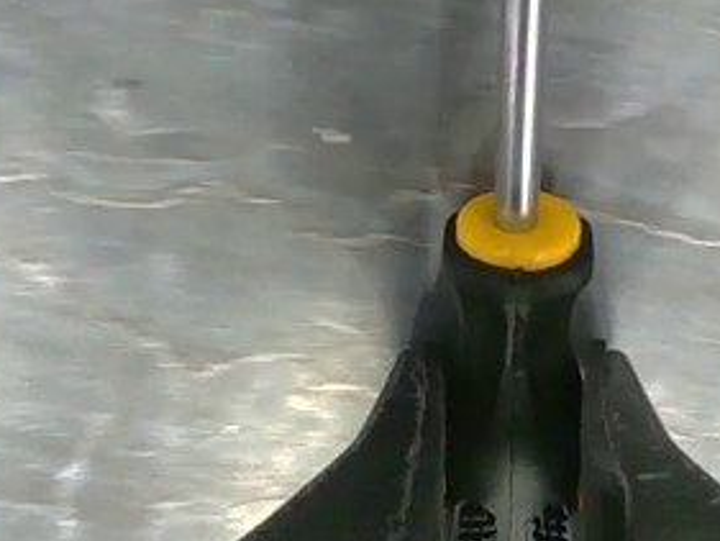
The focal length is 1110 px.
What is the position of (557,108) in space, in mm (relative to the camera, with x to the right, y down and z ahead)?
(23, -19, 125)

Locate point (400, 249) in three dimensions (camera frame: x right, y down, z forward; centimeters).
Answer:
(0.6, -0.3, 13.9)

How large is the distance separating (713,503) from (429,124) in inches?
2.22

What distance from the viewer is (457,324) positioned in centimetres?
12.8

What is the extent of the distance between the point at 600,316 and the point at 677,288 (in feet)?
0.036

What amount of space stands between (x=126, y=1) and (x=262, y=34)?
1.4 cm

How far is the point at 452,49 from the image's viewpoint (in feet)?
0.396

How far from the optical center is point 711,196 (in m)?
0.133

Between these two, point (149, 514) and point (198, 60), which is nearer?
point (198, 60)

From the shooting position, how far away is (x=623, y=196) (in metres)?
0.133

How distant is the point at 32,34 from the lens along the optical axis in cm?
12.1

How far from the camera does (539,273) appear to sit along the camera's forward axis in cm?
12.3

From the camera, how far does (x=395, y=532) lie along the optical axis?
0.087 m

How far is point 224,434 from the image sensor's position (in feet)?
0.525

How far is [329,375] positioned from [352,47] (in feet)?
0.163

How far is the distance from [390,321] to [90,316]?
37 millimetres

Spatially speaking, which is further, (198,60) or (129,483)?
(129,483)

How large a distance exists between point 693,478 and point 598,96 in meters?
0.048

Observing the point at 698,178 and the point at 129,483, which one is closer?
the point at 698,178

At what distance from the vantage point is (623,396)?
0.121 metres

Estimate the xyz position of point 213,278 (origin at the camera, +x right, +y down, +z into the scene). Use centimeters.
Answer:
(-1.7, 0.1, 14.2)
